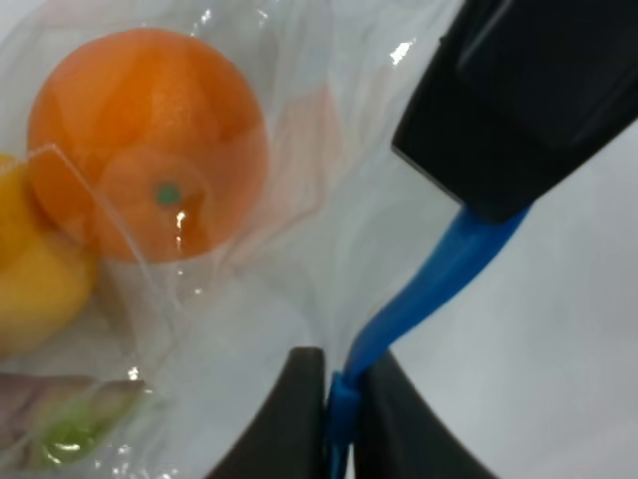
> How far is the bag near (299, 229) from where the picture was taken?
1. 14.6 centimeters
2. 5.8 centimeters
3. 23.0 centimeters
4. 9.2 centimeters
3.
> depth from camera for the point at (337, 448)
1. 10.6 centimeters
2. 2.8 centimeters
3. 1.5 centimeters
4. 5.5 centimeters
1.
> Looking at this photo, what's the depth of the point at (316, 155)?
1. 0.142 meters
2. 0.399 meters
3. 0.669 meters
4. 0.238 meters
4.
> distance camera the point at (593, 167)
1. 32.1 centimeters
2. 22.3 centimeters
2.
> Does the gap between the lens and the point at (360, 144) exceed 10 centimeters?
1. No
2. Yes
2.
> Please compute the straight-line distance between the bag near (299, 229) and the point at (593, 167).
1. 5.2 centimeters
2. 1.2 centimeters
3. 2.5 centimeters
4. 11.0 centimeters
4.
